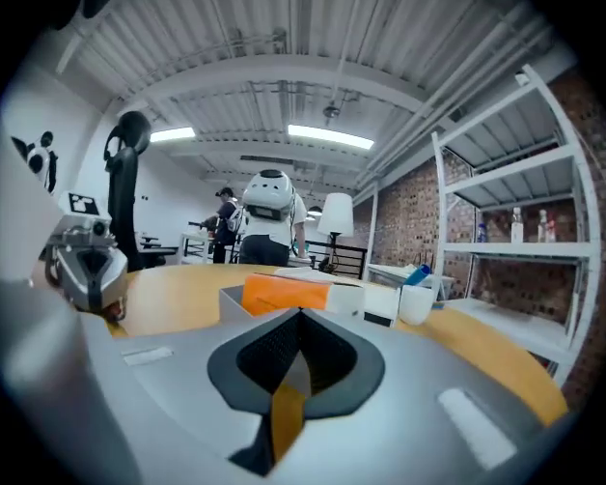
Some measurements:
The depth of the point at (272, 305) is 16.9 cm.
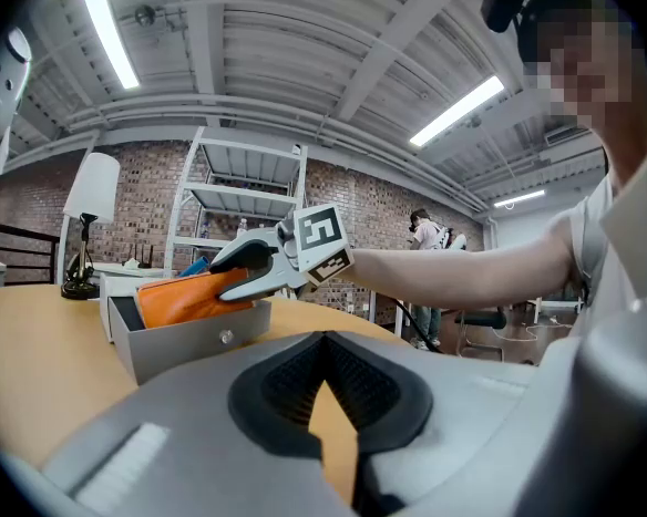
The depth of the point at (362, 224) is 238.0 cm.
